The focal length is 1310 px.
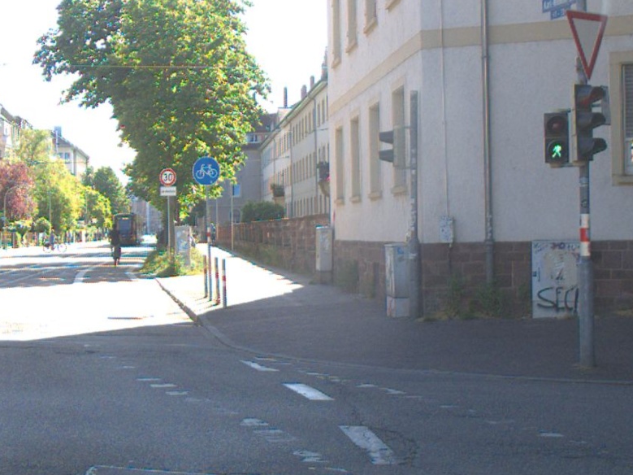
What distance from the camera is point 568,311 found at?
19.1 m

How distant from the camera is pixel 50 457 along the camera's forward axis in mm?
8735

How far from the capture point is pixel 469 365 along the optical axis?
15.6 metres

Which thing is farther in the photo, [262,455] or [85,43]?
[85,43]

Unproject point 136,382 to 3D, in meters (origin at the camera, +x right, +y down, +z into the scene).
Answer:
(-1.85, 1.42, 13.36)

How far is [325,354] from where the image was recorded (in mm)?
17174

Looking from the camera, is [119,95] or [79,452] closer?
[79,452]

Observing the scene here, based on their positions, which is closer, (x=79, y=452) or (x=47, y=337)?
(x=79, y=452)

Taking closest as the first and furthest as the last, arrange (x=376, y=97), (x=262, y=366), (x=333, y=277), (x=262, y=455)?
(x=262, y=455) → (x=262, y=366) → (x=376, y=97) → (x=333, y=277)

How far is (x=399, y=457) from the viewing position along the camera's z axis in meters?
9.33

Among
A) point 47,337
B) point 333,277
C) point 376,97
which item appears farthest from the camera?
point 333,277

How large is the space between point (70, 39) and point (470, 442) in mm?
48601

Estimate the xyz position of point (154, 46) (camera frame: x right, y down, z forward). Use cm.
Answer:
(-601, -675, 4842)

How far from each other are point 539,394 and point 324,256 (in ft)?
61.7

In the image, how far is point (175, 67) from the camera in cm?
4882

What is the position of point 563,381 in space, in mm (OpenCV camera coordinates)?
(2594, 1453, 14206)

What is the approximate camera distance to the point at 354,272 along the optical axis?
27389 mm

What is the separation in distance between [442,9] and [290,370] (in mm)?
7092

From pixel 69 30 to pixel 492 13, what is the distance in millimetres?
39533

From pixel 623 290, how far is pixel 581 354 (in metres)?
3.73

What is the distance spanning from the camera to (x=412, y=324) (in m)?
19.4

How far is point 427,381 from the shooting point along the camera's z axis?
1397cm

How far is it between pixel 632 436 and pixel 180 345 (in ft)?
31.3
